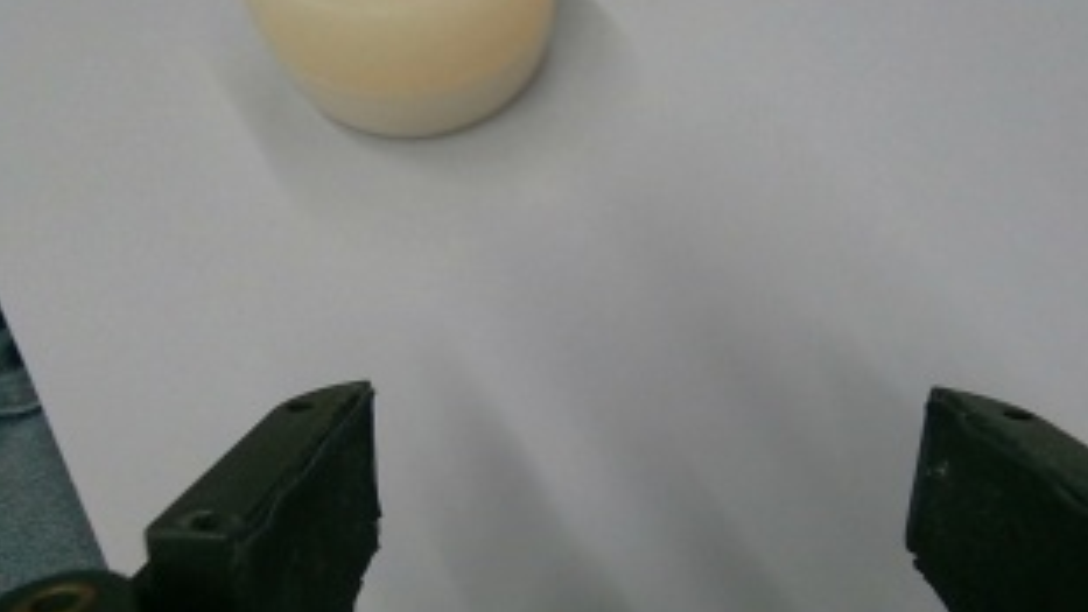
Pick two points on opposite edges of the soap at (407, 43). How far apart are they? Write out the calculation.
True span ≈ 5.6 cm
Endpoints: (271, 43), (544, 43)
Apparent span = 544 − 271 = 273 px
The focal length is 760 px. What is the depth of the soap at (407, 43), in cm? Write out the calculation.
Depth = focal length × true span ÷ apparent span = 760 × 5.6 ÷ 273 = 15.6 cm
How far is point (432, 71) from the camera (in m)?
0.152
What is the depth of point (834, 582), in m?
0.140
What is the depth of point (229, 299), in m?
0.162
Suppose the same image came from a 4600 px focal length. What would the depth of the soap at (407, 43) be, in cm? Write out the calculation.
Depth = focal length × true span ÷ apparent span = 4600 × 5.6 ÷ 273 = 94.4 cm
